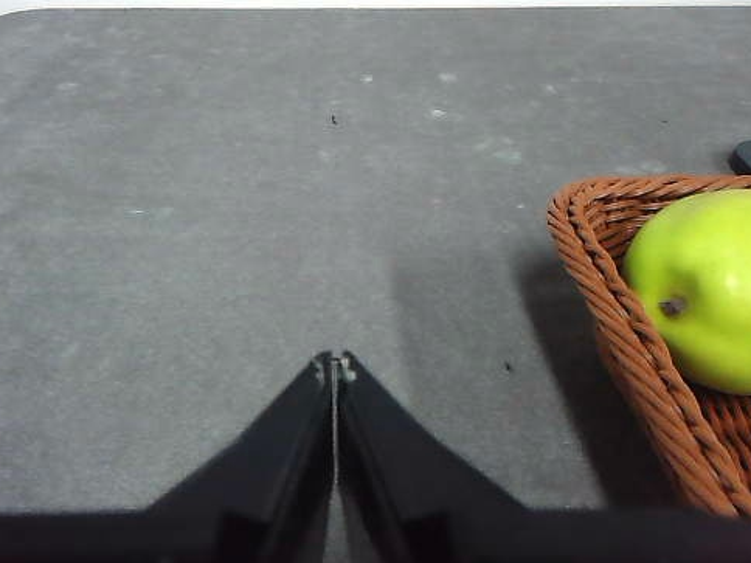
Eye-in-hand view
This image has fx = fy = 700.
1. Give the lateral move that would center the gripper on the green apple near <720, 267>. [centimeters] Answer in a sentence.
Compared with the fingertips, the green apple near <720, 267> sits off to the side by 12.6 cm to the right.
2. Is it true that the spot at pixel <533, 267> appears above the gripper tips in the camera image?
Yes.
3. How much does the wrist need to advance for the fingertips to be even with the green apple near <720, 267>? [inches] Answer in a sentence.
Ignoring sideways offset, the green apple near <720, 267> is ahead of the fingertips along the gripper's pointing direction by 3.9 in.
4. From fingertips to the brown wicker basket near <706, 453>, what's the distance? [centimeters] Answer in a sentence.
The Euclidean distance from the gripper fingertips to the brown wicker basket near <706, 453> is 11.9 cm.
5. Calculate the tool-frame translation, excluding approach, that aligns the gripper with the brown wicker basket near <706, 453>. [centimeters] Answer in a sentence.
The sideways and vertical offset from the gripper's axis to the brown wicker basket near <706, 453> is 10.0 cm to the right and 5.0 cm down.
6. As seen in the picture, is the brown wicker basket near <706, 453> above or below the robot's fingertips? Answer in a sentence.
The brown wicker basket near <706, 453> appears below the robot's fingertips in the picture.
